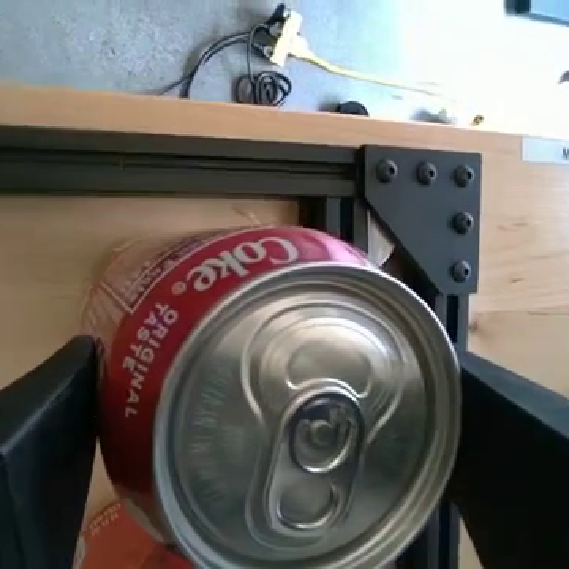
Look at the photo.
### What's the distance from the claw tips to the red Coke can at 258,364 (cm)? Round it.
Around 3 cm

